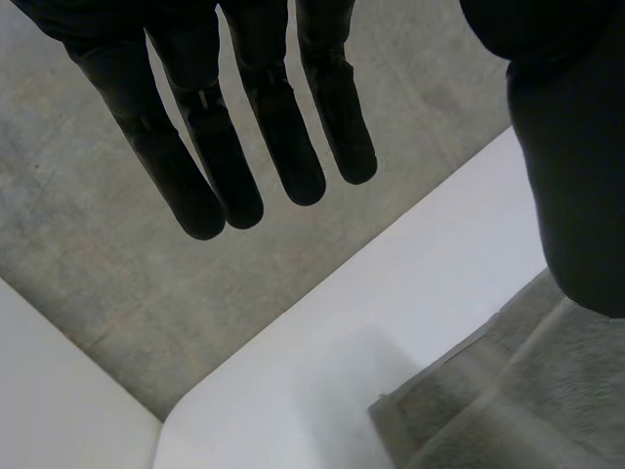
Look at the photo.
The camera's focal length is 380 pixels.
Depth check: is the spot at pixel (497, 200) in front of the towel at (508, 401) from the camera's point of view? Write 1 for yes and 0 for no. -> 0
